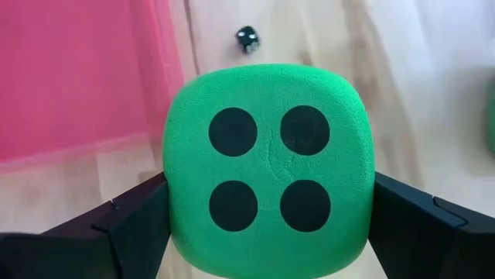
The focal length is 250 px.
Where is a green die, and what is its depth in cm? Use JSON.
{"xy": [268, 156], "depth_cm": 8.5}
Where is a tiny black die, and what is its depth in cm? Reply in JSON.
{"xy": [248, 39], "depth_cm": 18.1}
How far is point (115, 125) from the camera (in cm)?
19.2
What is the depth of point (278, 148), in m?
0.09
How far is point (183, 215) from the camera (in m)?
0.09
